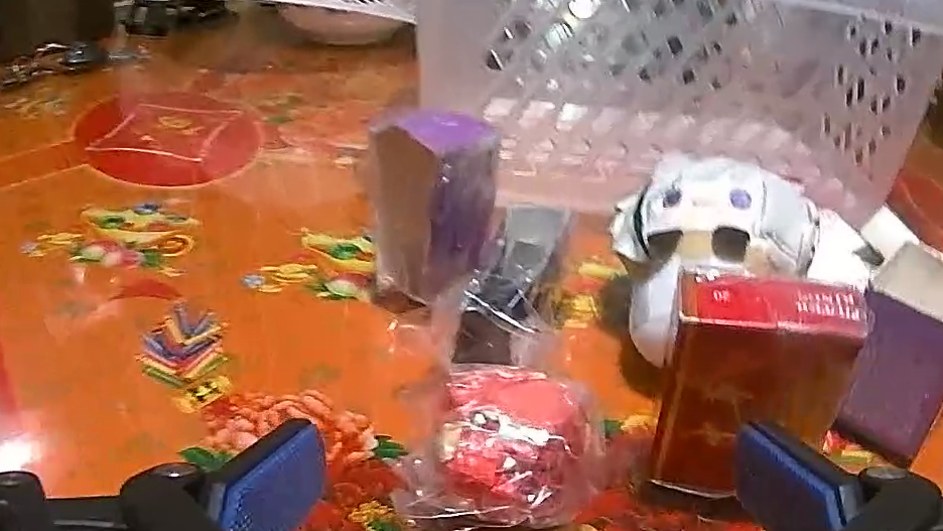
Determine the distance from the basket at (x=614, y=41) to the purple box at (x=434, y=164). (in centimetres)
Answer: approximately 10.5 cm
width check, the purple box at (x=434, y=164) vs 10 cm: is it wider
(Y/N)
Answer: N
Where along the depth axis is the purple box at (x=434, y=164), counting from the camera, in centimetres?
Answer: approximately 24.3 cm
Need to know how long the purple box at (x=434, y=164) is before moving on. (in centimetres)
Answer: approximately 6.8 cm
